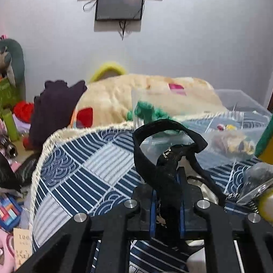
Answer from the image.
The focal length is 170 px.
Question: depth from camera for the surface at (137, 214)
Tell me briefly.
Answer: 3.1 inches, roughly.

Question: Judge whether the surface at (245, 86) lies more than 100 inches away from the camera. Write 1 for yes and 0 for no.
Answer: 0

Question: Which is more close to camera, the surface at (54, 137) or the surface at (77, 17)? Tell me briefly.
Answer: The surface at (54, 137).

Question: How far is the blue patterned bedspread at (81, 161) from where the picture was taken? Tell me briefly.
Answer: Roughly 10.9 inches from the viewpoint.

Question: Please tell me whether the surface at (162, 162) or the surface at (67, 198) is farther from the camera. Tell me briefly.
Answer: Probably the surface at (67, 198).

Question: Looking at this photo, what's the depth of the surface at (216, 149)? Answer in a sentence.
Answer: I'd estimate 8.3 inches.

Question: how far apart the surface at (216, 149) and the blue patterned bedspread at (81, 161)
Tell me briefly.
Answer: Around 8.7 inches, point to point.

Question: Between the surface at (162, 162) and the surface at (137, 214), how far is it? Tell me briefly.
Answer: Straight line: 1.7 inches.

